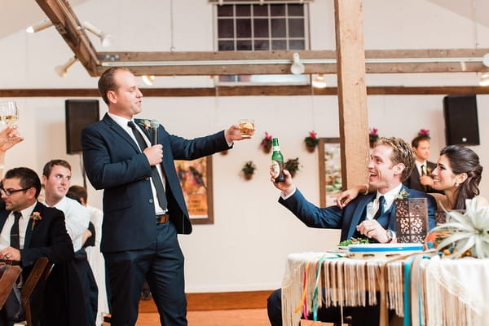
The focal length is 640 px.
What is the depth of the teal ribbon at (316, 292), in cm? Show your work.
Endpoints: (336, 253), (312, 319)
Real size ~ 23.1 cm
Size in pixels = sqrt((336 - 312)**2 + (319 - 253)**2) = 70 px
Depth = focal length * real size / size in pixels = 640 * 23.1 / 70 = 211.2 cm
